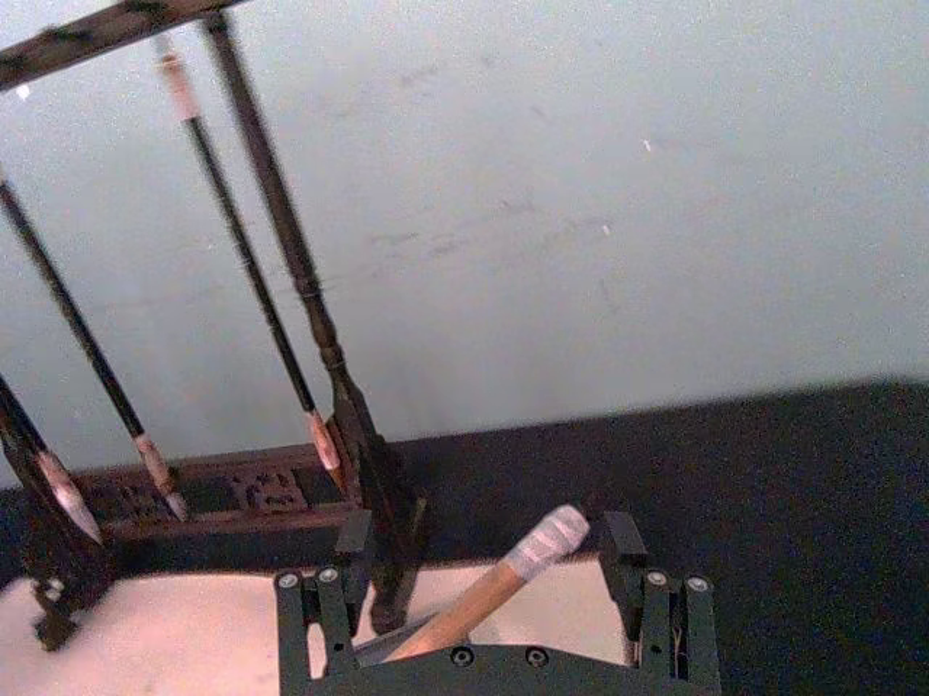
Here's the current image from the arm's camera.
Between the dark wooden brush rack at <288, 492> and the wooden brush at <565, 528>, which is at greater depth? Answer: dark wooden brush rack
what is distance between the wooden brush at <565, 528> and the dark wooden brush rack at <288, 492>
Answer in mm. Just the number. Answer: 205
